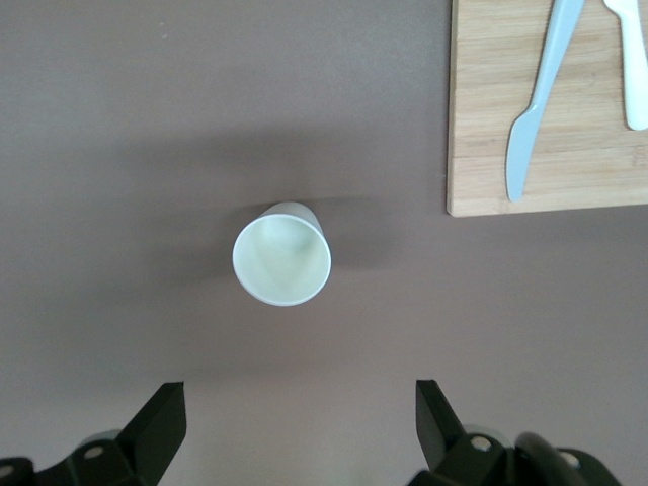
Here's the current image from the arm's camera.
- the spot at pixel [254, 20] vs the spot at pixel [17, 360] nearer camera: the spot at pixel [254, 20]
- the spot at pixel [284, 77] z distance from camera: 33.2 cm
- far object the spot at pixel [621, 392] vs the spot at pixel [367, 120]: the spot at pixel [621, 392]
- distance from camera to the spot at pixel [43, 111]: 33.9 cm
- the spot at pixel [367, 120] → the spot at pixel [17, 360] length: 44.8 cm
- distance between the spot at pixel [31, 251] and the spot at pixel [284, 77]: 29.8 cm
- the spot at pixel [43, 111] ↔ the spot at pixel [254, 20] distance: 20.2 cm
